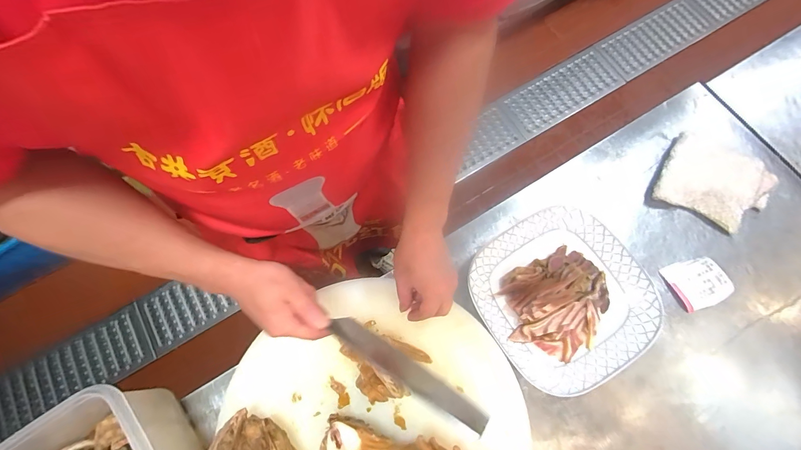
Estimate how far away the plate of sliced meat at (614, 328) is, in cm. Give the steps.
Edge pixels: (513, 225), (620, 373)
Physical span: about 28.5 cm
Span in pixels = sqrt((620 - 513)^2 + (373 - 225)^2) = 183 px
Focal length: about 340 px
Distance = focal length * physical span / span in pixels = 340 * 28.5 / 183 = 53.0 cm
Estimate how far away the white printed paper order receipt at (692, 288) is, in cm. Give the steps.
Edge pixels: (683, 261), (715, 305)
Physical span: about 8.7 cm
Span in pixels = sqrt((715 - 683)^2 + (305 - 261)^2) = 54 px
Distance = focal length * physical span / span in pixels = 340 * 8.7 / 54 = 54.8 cm
